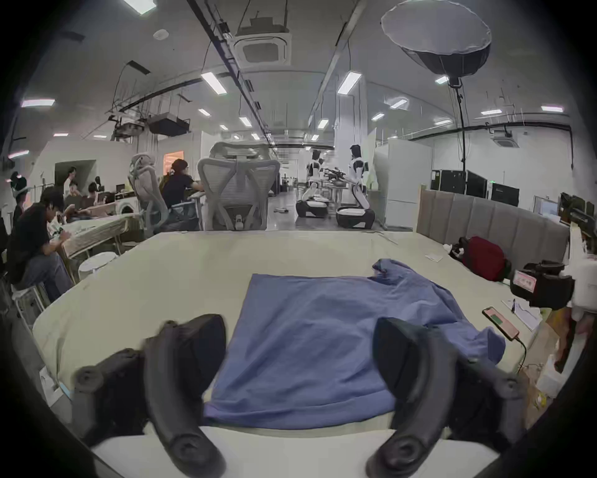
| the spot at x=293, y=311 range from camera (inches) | 16 |
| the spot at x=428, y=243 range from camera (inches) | 37 |
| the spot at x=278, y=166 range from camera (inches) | 42 |
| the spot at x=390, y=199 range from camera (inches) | 117 |
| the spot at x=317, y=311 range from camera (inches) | 16 |
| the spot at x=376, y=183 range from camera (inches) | 134 |
